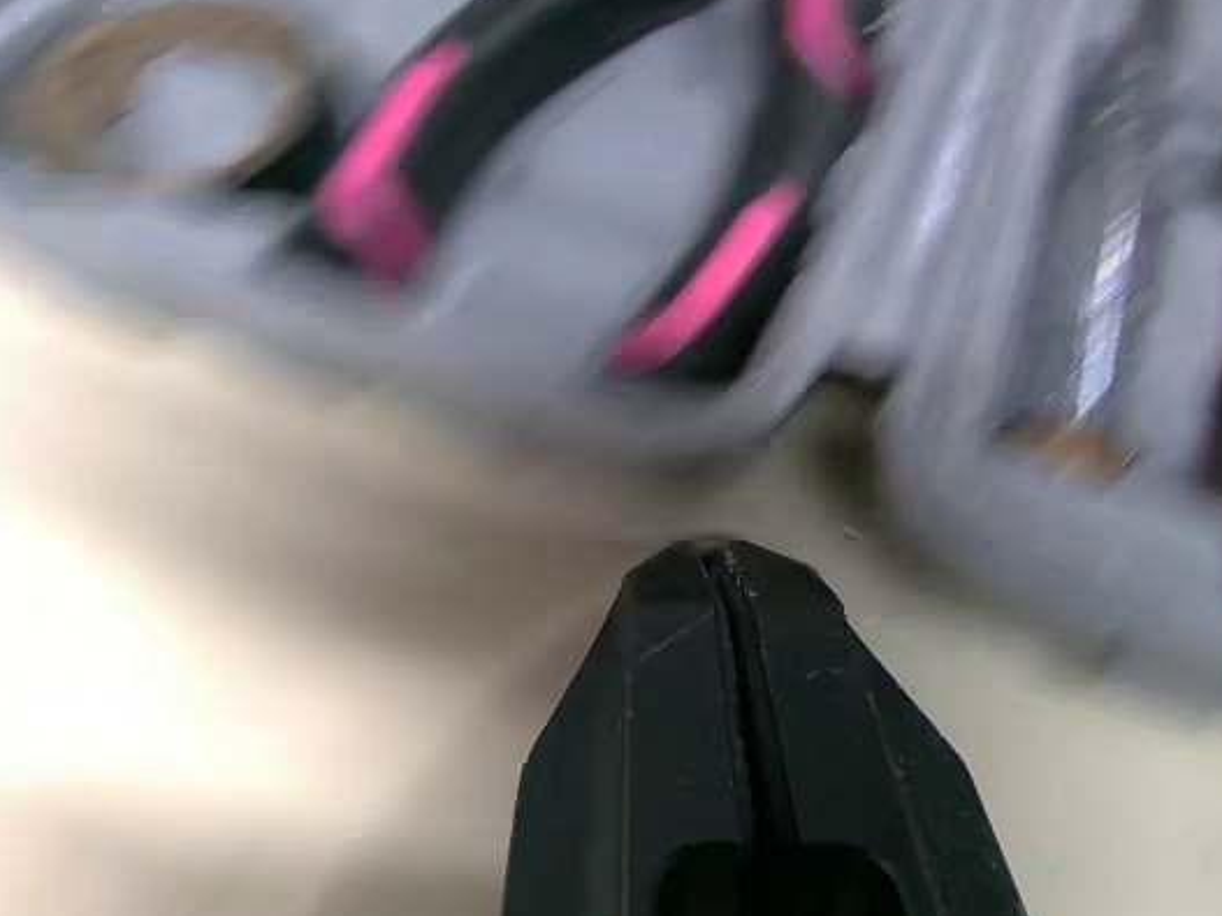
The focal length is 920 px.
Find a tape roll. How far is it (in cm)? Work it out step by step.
Location: (77, 91)
Edge pixels: (5, 97), (328, 97)
Span in pixels = 328 - 5 = 323 px
Actual span ≈ 4.1 cm
Distance from the camera = focal length · actual span / span in pixels = 920 · 4.1 / 323 = 11.7 cm
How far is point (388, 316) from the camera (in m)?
0.106
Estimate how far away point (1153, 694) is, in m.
0.085
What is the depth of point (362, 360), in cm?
10.1
